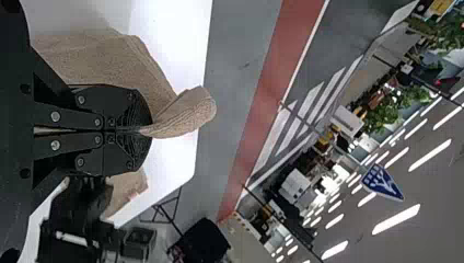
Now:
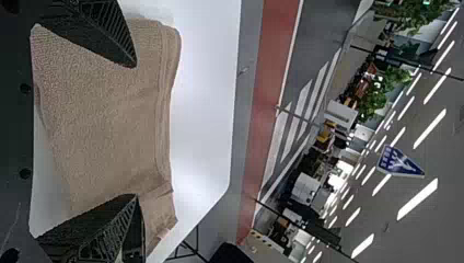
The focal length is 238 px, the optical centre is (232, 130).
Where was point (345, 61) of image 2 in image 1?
[364, 70]
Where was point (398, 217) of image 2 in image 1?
[374, 232]
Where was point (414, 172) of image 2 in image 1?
[394, 195]
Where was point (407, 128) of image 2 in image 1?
[410, 149]
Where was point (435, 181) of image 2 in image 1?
[417, 206]
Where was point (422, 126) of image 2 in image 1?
[424, 151]
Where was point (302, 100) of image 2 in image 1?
[309, 100]
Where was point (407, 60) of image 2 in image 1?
[426, 83]
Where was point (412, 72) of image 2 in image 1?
[432, 94]
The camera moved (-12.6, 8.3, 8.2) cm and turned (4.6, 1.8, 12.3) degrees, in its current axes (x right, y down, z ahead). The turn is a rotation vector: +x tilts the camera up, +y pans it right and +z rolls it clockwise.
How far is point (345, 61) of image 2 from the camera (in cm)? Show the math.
Match in image 1: (364, 70)
Lens distortion: small
With the camera's turn undone = (364, 70) rotated by (-4.6, -1.8, -12.3) degrees = (339, 66)
Parallax in x = 339 − 345 = -6 px, too small to triangulate
Depth ≈ 708.5 cm
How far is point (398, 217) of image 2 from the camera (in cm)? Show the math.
Match in image 1: (374, 232)
Lens distortion: small
With the camera's turn undone = (374, 232) rotated by (-4.6, -1.8, -12.3) degrees = (389, 220)
Parallax in x = 389 − 398 = -9 px, too small to triangulate
Depth ≈ 471.2 cm
